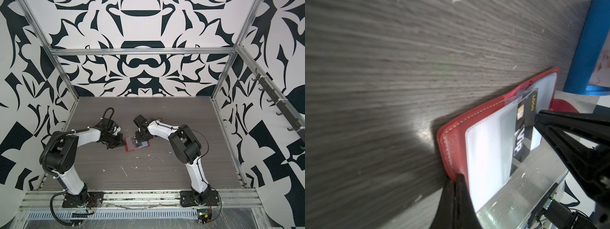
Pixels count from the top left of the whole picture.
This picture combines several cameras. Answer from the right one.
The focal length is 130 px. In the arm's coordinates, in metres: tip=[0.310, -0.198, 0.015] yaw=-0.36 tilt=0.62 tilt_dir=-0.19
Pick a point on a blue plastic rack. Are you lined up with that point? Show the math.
Blue plastic rack: at (593, 49)
Where the gripper would land if lowered straight down: (448, 180)
Offset right in the picture: about 0.204 m
Offset up in the picture: about 0.091 m
Picture right, in the arm's axes = (cos(yaw), sin(yaw)) = (cos(-0.36), sin(-0.36)) = (0.936, -0.352)
Picture up, in the arm's axes = (-sin(yaw), cos(yaw)) = (0.352, 0.936)
Move = offset right * picture right + offset up * picture up = 0.204 * (0.936, -0.352) + 0.091 * (0.352, 0.936) = (0.223, 0.013) m
Goal = tip + move = (0.310, -0.198) + (0.223, 0.013) = (0.533, -0.185) m
Length of the move = sqrt(0.223^2 + 0.013^2) = 0.223 m
Lined up (within 0.02 m)? 0.223 >= 0.02, so no
